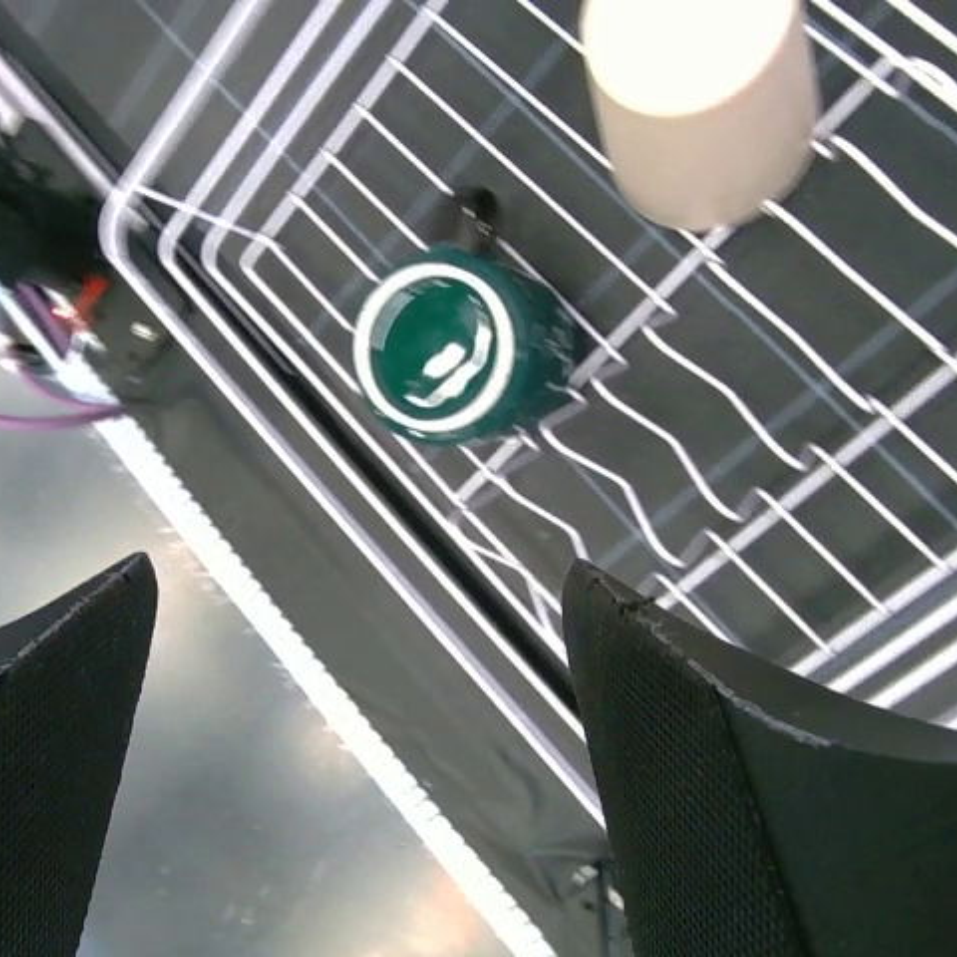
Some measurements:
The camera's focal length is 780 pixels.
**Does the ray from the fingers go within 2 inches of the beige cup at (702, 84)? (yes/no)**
No

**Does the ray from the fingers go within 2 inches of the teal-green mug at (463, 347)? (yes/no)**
No

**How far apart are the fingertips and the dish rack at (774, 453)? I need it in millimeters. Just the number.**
299

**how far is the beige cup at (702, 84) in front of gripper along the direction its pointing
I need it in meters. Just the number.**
0.158

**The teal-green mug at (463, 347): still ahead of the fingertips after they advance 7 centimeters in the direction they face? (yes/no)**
Yes

